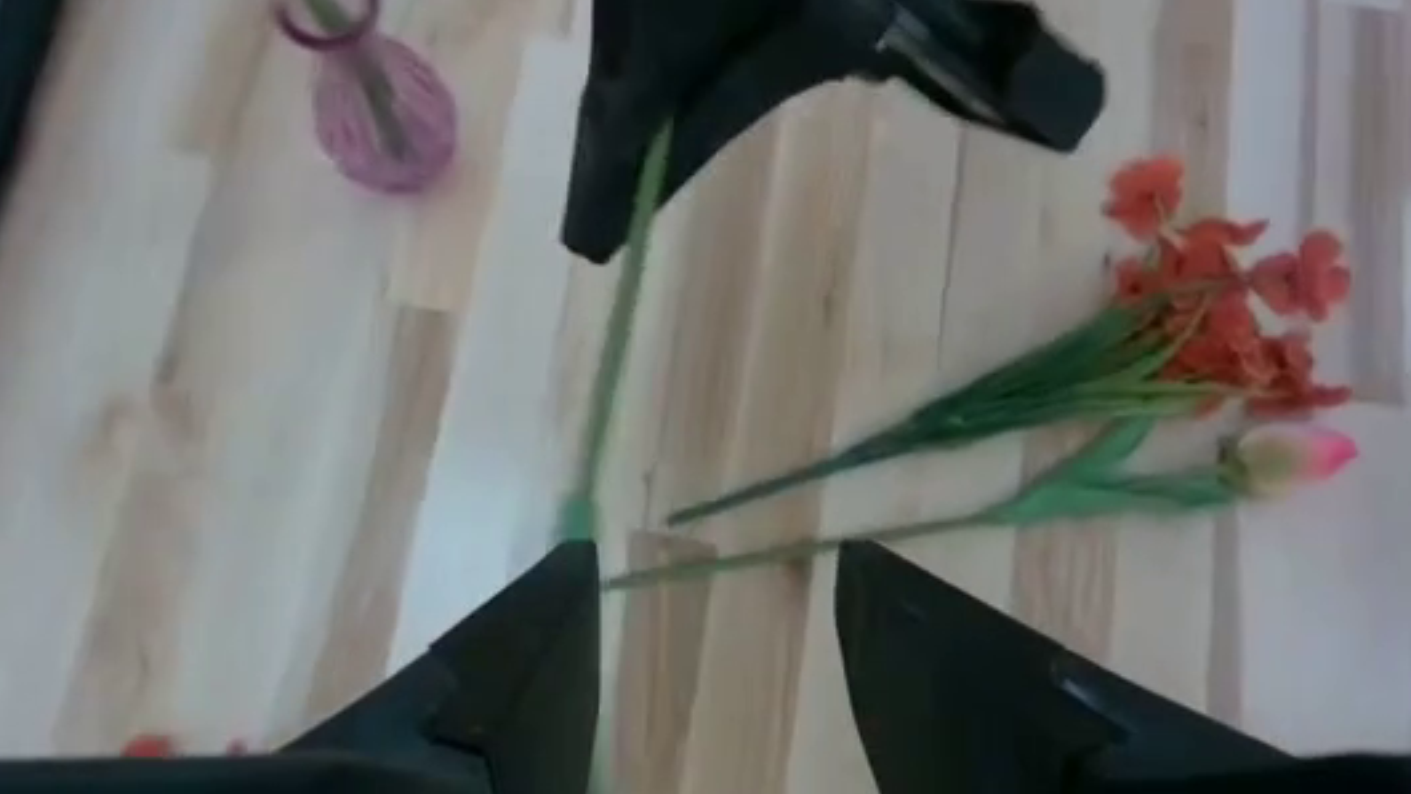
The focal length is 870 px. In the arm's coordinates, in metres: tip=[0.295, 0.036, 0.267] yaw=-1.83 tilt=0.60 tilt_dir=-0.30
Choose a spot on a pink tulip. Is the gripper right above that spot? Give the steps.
Pink tulip: at (1284, 456)
Spot straight below the gripper: (648, 634)
Gap right in the image ≈ 0.271 m
Gap up in the image ≈ 0.073 m
Image right, in the arm's axes = (cos(yaw), sin(yaw)) = (cos(-1.83), sin(-1.83)) = (-0.256, -0.967)
Image up, in the arm's axes = (-sin(yaw), cos(yaw)) = (0.967, -0.256)
Move = gap right * image right + gap up * image up = 0.271 * (-0.256, -0.967) + 0.073 * (0.967, -0.256) = (0.001, -0.281) m
New position = tip + move = (0.295, 0.036) + (0.001, -0.281) = (0.296, -0.245) m
Length of the move = sqrt(0.001^2 + (-0.281)^2) = 0.281 m
Lined up (within 0.02 m)? 0.281 >= 0.02, so no
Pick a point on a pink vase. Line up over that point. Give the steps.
Pink vase: at (384, 110)
Spot straight below the gripper: (648, 634)
Gap right in the image ≈ -0.109 m
Gap up in the image ≈ 0.206 m
Image right, in the arm's axes = (cos(yaw), sin(yaw)) = (cos(-1.83), sin(-1.83)) = (-0.256, -0.967)
Image up, in the arm's axes = (-sin(yaw), cos(yaw)) = (0.967, -0.256)
Move = gap right * image right + gap up * image up = -0.109 * (-0.256, -0.967) + 0.206 * (0.967, -0.256) = (0.227, 0.053) m
New position = tip + move = (0.295, 0.036) + (0.227, 0.053) = (0.522, 0.089) m
Length of the move = sqrt(0.227^2 + 0.053^2) = 0.233 m
Already lined up (within 0.02 m)? 0.233 >= 0.02, so no
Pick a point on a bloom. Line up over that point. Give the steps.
Bloom: at (1143, 203)
Spot straight below the gripper: (648, 634)
Gap right in the image ≈ 0.241 m
Gap up in the image ≈ 0.205 m
Image right, in the arm's axes = (cos(yaw), sin(yaw)) = (cos(-1.83), sin(-1.83)) = (-0.256, -0.967)
Image up, in the arm's axes = (-sin(yaw), cos(yaw)) = (0.967, -0.256)
Move = gap right * image right + gap up * image up = 0.241 * (-0.256, -0.967) + 0.205 * (0.967, -0.256) = (0.137, -0.286) m
New position = tip + move = (0.295, 0.036) + (0.137, -0.286) = (0.432, -0.250) m
Length of the move = sqrt(0.137^2 + (-0.286)^2) = 0.317 m
Already lined up (within 0.02 m)? 0.317 >= 0.02, so no
